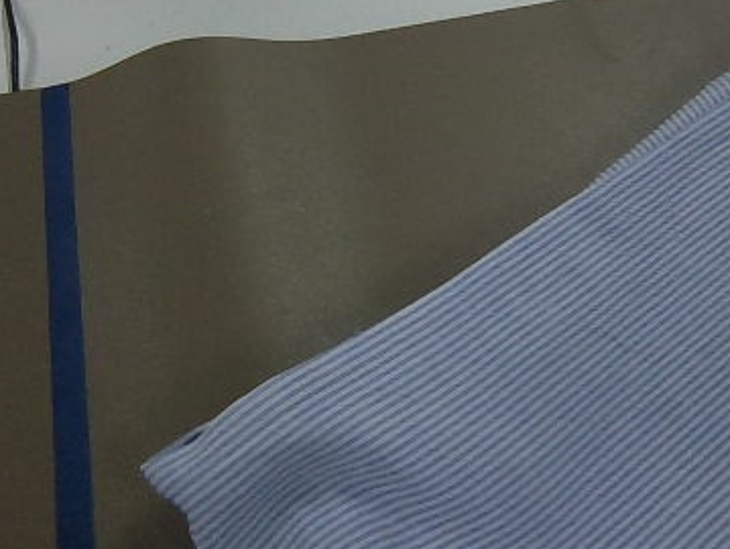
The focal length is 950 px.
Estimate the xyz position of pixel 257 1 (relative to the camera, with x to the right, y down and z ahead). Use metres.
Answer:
(-0.059, -0.150, 0.515)

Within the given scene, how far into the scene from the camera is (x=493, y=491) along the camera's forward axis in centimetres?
24.8

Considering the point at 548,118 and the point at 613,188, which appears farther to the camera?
the point at 548,118

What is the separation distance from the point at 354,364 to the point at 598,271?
0.270 ft

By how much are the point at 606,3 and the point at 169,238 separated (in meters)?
0.19

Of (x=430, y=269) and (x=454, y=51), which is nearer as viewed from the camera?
(x=430, y=269)

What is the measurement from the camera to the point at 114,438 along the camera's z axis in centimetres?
27.7

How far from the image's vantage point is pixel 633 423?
26.5 centimetres

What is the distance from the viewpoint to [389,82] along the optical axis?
0.34m

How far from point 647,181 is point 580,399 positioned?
0.08 m

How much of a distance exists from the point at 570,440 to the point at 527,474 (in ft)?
0.05

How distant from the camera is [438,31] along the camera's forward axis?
35.5 centimetres

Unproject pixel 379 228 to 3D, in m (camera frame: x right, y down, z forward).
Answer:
(0.005, -0.015, 0.310)

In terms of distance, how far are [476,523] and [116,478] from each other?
10.1cm

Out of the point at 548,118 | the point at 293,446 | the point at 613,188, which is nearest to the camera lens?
the point at 293,446

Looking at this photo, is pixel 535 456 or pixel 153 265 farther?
pixel 153 265

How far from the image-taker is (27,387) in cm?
28.7

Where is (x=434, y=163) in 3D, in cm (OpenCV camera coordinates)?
(2.4, -3.8, 32.3)

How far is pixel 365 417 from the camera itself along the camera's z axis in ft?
0.79

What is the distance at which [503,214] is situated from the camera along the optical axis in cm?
31.1

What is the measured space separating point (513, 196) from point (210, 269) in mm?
102

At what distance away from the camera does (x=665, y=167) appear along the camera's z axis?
29.5 centimetres

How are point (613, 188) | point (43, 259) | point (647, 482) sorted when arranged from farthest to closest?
1. point (43, 259)
2. point (613, 188)
3. point (647, 482)
